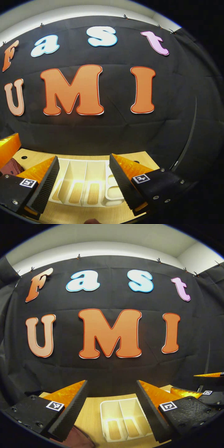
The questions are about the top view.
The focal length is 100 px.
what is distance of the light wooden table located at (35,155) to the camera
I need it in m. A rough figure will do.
Depth: 0.54 meters.
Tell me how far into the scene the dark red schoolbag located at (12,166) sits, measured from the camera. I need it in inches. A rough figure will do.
Estimated at 10 inches.
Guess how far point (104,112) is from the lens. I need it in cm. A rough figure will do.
About 55 centimeters.
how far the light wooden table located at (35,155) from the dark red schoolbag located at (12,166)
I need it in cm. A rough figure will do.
Close to 31 centimeters.
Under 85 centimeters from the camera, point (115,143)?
yes
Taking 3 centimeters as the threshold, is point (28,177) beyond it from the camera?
yes
